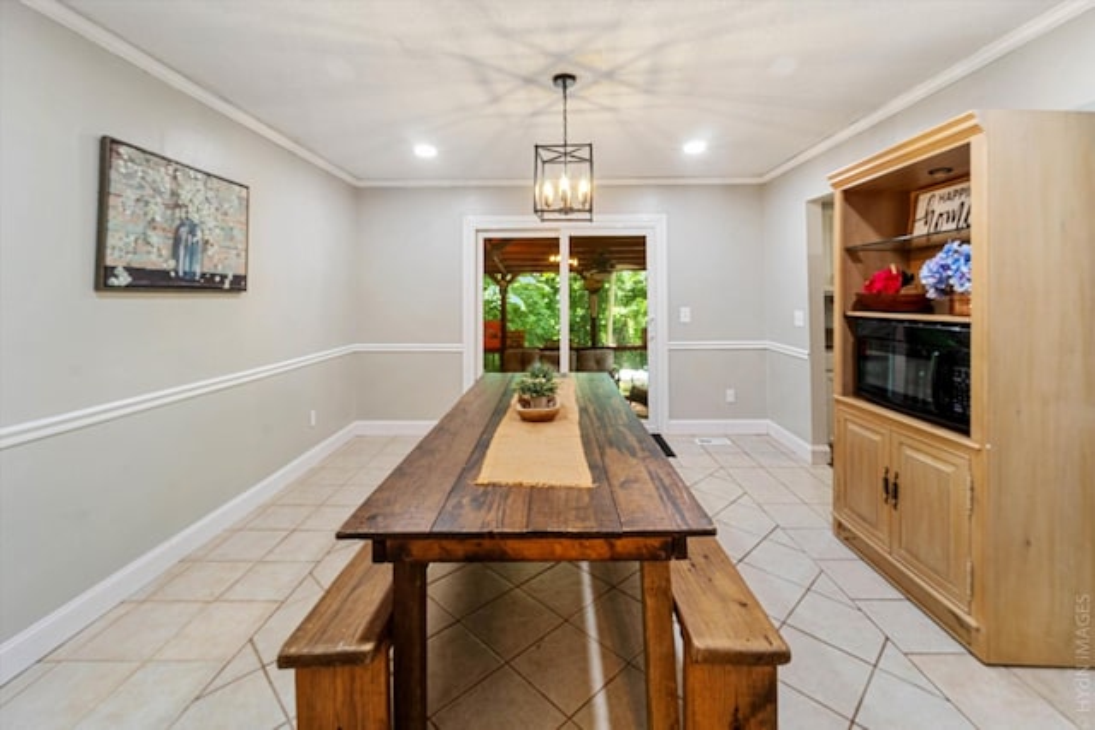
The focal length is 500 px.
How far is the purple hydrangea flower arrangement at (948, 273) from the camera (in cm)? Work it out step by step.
Edges: (947, 242), (947, 295)
Real size ≈ 20.5 cm
Size in the image = 295 − 242 = 53 px
Depth = focal length × real size ÷ size in the image = 500 × 20.5 ÷ 53 = 193.4 cm
